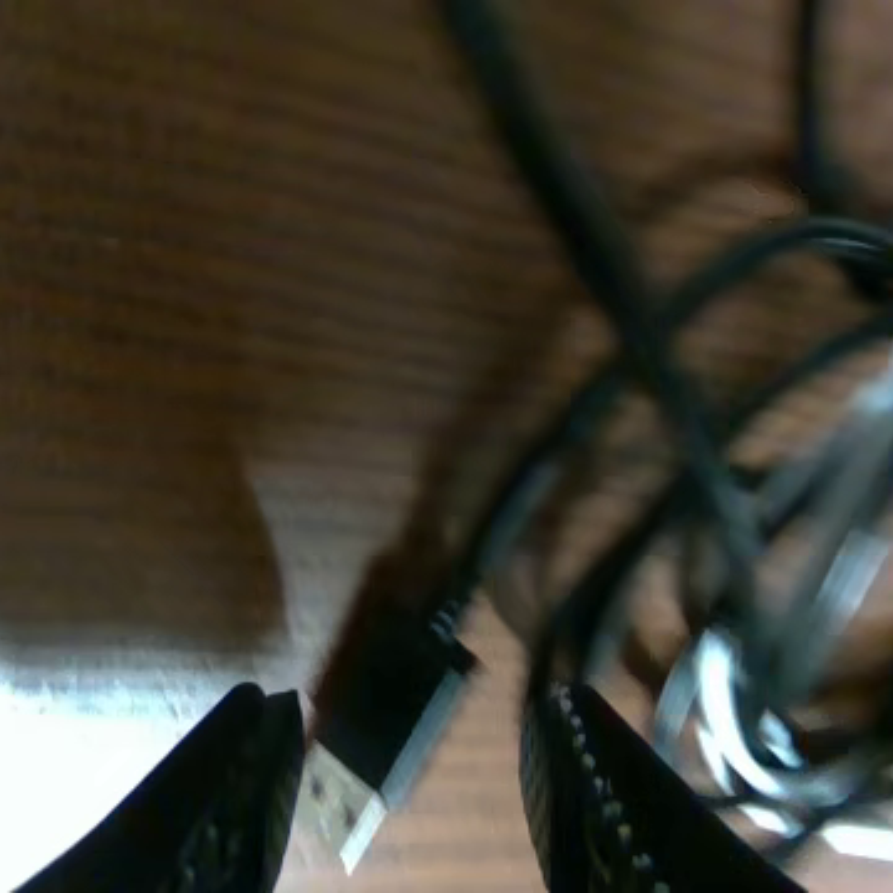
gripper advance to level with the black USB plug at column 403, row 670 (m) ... 0.01
